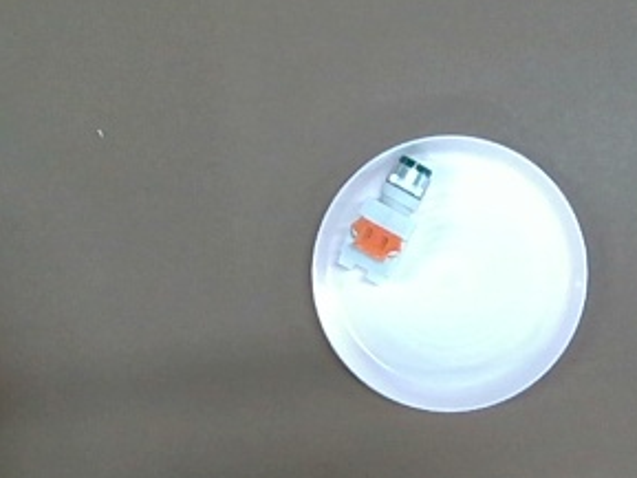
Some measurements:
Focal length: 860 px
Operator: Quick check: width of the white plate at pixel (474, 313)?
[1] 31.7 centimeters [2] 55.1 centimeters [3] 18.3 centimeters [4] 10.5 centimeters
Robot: 3
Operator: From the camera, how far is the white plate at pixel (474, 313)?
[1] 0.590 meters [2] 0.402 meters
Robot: 1
